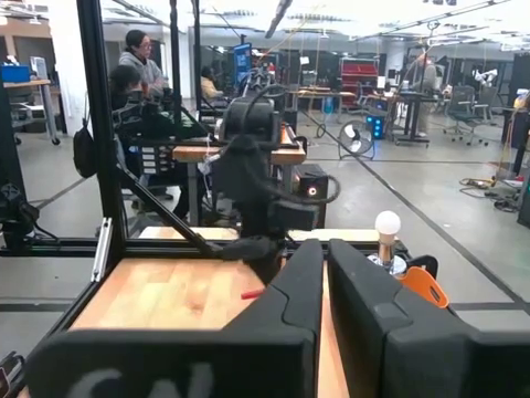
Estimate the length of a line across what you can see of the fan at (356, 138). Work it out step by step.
Physical span ≈ 54.1 cm
Edge pixels: (356, 121), (356, 156)
Span in pixels = 156 - 121 = 35 px
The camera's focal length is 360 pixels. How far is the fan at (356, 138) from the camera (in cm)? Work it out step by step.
Distance = focal length · physical span / span in pixels = 360 · 54.1 / 35 = 556.5 cm
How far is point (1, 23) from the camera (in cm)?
486.7
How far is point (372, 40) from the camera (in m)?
5.10
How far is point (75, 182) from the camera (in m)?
4.07
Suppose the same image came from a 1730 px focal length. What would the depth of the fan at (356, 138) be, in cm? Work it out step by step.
Distance = focal length · physical span / span in pixels = 1730 · 54.1 / 35 = 2674.1 cm
